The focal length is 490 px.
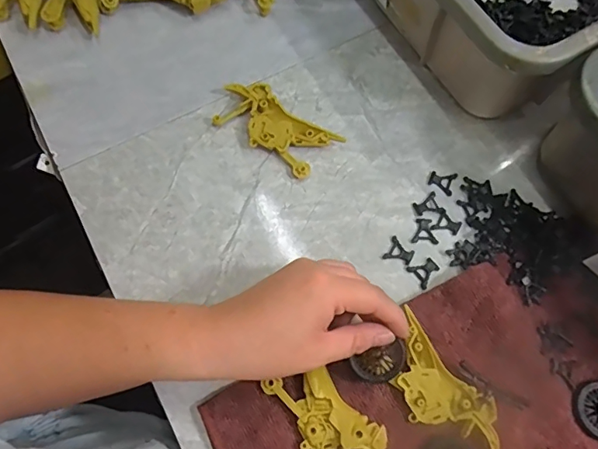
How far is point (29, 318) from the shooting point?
29.4cm

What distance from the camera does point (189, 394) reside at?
0.340 metres

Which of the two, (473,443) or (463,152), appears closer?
(473,443)

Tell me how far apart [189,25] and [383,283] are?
0.292 m

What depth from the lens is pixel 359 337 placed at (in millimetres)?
307

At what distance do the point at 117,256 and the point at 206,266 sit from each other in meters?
0.068

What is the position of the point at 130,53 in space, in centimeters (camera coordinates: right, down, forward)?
(-15.1, -15.2, 44.2)

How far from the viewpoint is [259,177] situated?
400 millimetres

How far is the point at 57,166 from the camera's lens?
0.408 metres

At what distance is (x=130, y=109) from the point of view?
0.422m

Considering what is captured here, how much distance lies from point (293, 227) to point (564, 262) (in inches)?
8.11

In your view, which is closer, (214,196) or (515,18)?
(214,196)

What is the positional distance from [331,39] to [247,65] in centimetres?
8.1

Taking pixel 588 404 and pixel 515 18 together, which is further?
pixel 515 18

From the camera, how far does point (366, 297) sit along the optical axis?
296 mm

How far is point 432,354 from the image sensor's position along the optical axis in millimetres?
340

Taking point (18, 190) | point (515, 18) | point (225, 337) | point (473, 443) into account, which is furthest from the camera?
point (18, 190)

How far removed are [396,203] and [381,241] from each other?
35mm

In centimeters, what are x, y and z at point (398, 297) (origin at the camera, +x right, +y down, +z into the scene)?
(7.5, 5.5, 36.9)

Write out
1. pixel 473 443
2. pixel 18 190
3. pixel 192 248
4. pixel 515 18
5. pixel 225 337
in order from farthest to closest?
pixel 18 190, pixel 515 18, pixel 192 248, pixel 473 443, pixel 225 337

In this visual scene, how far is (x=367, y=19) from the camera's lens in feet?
1.500

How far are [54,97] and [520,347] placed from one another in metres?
0.423

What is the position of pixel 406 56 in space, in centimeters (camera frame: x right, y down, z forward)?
(9.6, -15.0, 44.2)
